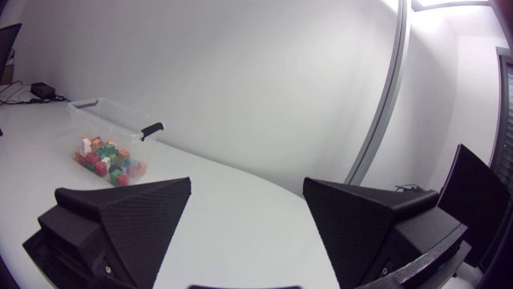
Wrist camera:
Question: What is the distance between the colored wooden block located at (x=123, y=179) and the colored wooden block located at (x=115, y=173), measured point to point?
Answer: 1.0 in

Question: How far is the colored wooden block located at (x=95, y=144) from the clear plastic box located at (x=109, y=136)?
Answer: 2.8 in

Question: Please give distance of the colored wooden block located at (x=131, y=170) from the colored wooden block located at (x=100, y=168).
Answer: 4.2 in

